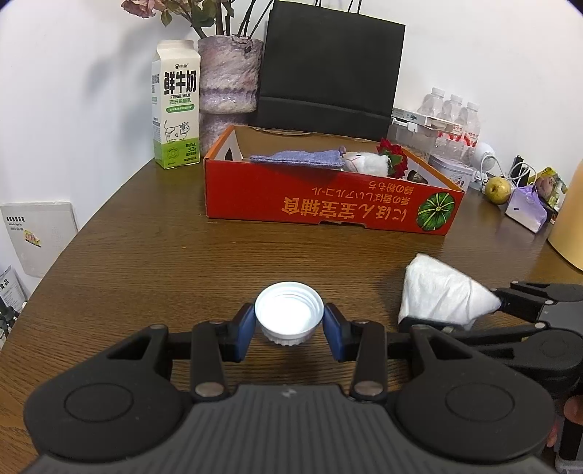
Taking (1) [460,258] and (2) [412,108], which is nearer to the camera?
(1) [460,258]

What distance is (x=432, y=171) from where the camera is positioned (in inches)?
14.50

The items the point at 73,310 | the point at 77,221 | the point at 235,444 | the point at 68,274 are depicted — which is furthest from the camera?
the point at 77,221

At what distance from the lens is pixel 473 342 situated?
119 millimetres

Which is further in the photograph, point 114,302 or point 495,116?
point 495,116

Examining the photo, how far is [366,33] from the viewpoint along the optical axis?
0.36 metres

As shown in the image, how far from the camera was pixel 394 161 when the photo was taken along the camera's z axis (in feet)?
1.10

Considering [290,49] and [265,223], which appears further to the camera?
[290,49]

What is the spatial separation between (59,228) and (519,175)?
1.40 m

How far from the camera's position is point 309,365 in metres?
0.16

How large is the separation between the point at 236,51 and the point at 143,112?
28.0 cm

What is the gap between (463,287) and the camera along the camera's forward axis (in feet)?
0.55

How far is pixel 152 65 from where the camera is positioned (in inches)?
13.53

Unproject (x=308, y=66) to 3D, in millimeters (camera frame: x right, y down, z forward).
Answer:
(32, -310, 404)

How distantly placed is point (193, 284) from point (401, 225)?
0.819ft

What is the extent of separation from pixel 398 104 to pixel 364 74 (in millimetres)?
185

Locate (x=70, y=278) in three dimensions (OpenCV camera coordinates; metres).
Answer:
(-0.203, 0.033, 0.190)

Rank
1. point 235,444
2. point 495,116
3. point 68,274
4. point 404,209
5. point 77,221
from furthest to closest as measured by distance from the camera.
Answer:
point 77,221, point 495,116, point 404,209, point 68,274, point 235,444

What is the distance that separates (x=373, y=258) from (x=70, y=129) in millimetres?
753

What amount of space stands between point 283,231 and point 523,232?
0.51m

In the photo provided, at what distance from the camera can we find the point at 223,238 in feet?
0.89

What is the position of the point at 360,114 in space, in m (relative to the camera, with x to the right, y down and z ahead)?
(0.131, -0.237, 0.450)

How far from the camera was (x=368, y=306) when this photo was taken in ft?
0.70
